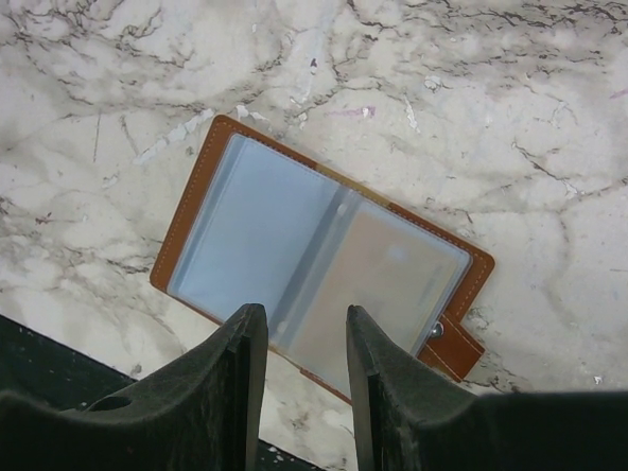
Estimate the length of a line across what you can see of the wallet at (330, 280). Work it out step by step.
True size ~ 17.2 cm
Edges: (180, 200), (478, 358)
Size in the image = sqrt((478 - 180)**2 + (358 - 200)**2) = 337 px
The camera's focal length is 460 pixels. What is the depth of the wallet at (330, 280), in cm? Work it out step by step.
Distance = focal length * true size / size in the image = 460 * 17.2 / 337 = 23.5 cm
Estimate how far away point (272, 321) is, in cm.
24.7
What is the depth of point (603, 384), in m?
0.21
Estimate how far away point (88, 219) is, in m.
0.29
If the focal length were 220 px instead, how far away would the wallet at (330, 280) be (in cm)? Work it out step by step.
Distance = focal length * true size / size in the image = 220 * 17.2 / 337 = 11.2 cm
